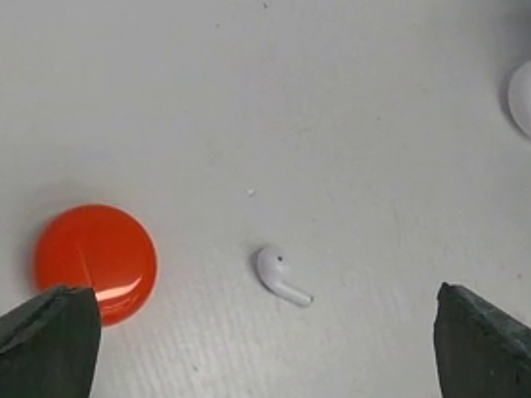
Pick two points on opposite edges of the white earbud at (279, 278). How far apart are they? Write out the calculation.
Actual size ≈ 3.1 cm
Edge pixels: (260, 249), (297, 305)
Size in the image = √((297 - 260)² + (305 - 249)²) = 67 px
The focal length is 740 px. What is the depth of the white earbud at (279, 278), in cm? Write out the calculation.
Distance from the camera = focal length · actual size / size in the image = 740 · 3.1 / 67 = 34.2 cm
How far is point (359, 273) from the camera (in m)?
0.351
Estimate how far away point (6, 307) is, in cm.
28.8
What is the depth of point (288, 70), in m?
0.362
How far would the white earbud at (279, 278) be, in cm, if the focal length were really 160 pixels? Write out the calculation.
Distance from the camera = focal length · actual size / size in the image = 160 · 3.1 / 67 = 7.4 cm
